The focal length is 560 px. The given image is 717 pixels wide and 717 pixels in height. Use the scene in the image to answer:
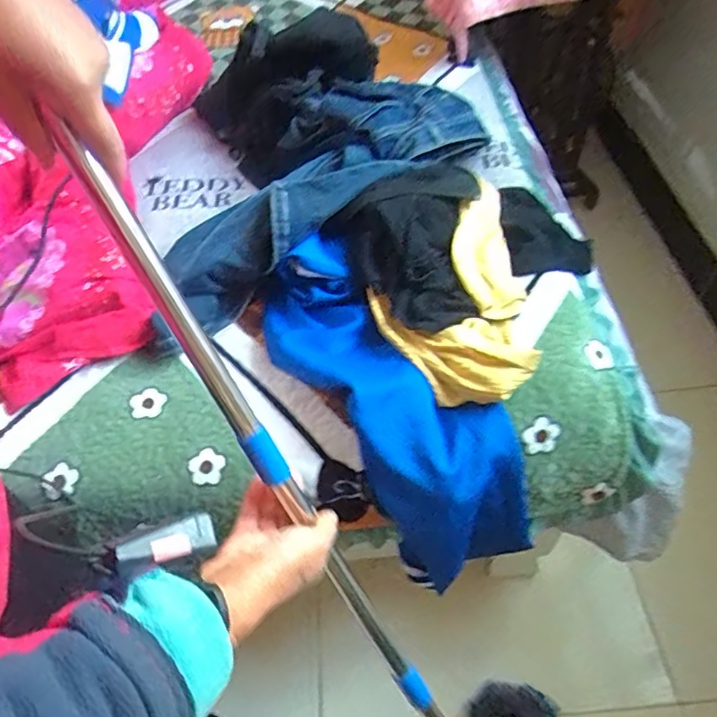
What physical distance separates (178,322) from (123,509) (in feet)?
1.16

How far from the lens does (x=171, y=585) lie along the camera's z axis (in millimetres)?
343

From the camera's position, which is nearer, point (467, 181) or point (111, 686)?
point (111, 686)

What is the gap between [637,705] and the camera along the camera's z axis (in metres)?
0.92

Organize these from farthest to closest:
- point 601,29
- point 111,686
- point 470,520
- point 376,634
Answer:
point 601,29 > point 470,520 > point 376,634 > point 111,686

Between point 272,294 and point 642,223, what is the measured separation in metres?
1.33

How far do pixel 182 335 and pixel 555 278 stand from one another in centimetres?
55.6

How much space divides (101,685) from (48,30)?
356 mm

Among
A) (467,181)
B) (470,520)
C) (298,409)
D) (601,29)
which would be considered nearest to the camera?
(470,520)

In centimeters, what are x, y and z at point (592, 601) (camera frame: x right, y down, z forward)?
(43.0, 44.7, 102.2)

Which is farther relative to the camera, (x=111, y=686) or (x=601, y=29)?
(x=601, y=29)

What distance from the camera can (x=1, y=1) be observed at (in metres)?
0.30

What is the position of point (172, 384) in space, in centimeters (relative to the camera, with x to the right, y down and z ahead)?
(-24.7, 3.5, 73.6)

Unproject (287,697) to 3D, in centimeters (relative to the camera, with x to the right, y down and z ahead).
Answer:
(-12.1, 58.1, 95.5)

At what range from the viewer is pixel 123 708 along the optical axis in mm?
284

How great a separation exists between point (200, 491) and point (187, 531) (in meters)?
0.29

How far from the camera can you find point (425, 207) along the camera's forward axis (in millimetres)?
768

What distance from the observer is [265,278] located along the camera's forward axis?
0.78 m

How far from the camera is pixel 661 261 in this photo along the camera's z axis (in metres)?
1.57

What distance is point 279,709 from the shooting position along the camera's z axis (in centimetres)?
94.3

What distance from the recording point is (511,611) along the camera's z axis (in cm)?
102.8

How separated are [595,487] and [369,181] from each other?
0.50 metres
